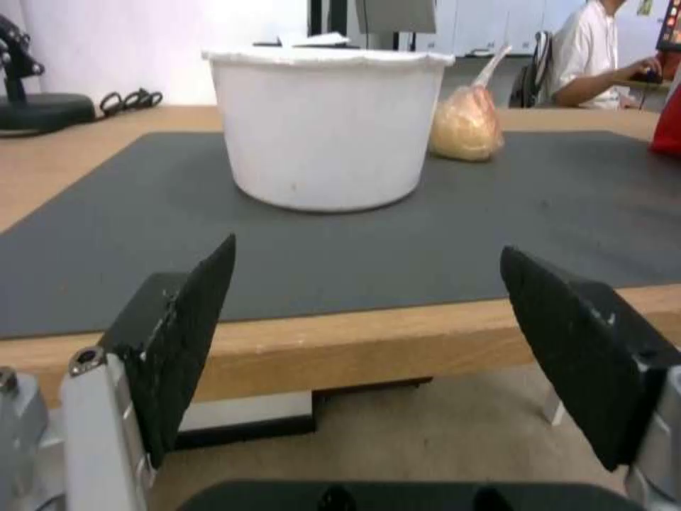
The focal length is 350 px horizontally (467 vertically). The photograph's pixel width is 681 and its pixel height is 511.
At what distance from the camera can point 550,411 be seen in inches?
45.56

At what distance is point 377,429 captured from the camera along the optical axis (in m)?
1.118

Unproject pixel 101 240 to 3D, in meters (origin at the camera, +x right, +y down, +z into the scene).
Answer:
(-0.174, -0.009, 0.249)

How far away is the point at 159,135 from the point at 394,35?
2400 mm

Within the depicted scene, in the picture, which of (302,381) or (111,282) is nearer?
(302,381)

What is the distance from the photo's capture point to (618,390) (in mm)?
76

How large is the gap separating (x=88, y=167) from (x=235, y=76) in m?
0.243

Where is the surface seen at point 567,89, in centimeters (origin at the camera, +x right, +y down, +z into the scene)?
(118.2, -65.2, 177.9)

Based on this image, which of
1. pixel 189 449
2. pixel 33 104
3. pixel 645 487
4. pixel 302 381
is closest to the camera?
pixel 645 487

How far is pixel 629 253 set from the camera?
0.875 feet

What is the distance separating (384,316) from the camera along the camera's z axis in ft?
0.636

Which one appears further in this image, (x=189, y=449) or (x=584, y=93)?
(x=584, y=93)

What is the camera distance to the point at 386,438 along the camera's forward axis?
1098 millimetres

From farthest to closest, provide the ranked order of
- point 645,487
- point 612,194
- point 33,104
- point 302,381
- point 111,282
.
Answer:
point 33,104
point 612,194
point 111,282
point 302,381
point 645,487

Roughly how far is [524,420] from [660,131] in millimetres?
871

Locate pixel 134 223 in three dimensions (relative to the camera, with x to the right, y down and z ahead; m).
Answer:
(-0.163, -0.019, 0.271)

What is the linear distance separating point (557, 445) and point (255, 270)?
123.6cm

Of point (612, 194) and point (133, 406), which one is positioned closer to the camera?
point (133, 406)

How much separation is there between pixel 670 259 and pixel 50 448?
36.8 cm

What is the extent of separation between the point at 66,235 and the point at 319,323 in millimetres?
205

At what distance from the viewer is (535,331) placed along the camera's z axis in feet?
0.349

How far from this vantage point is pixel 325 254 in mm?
246

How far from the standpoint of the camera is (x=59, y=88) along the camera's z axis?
0.699 m
